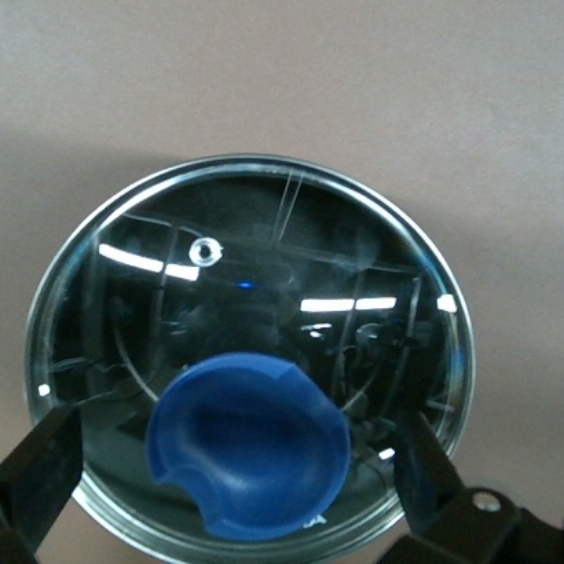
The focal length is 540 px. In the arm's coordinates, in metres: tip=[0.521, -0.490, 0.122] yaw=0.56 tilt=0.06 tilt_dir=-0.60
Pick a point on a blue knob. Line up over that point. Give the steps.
Blue knob: at (248, 445)
Going straight down, the gripper lands at: (239, 441)
Offset right in the picture ≈ 0.003 m
Offset up in the picture ≈ 0.001 m
Picture right, in the arm's axes = (cos(yaw), sin(yaw)) = (cos(0.56), sin(0.56)) = (0.847, 0.531)
Picture up, in the arm's axes = (-sin(yaw), cos(yaw)) = (-0.531, 0.847)
Move = offset right · picture right + offset up · picture up = 0.003 · (0.847, 0.531) + 0.001 · (-0.531, 0.847) = (0.002, 0.002) m
Goal = tip + move = (0.521, -0.490) + (0.002, 0.002) = (0.523, -0.488) m
Length of the move = √(0.002² + 0.002²) = 0.003 m
Lined up already (within 0.02 m)? 0.003 < 0.02, so yes
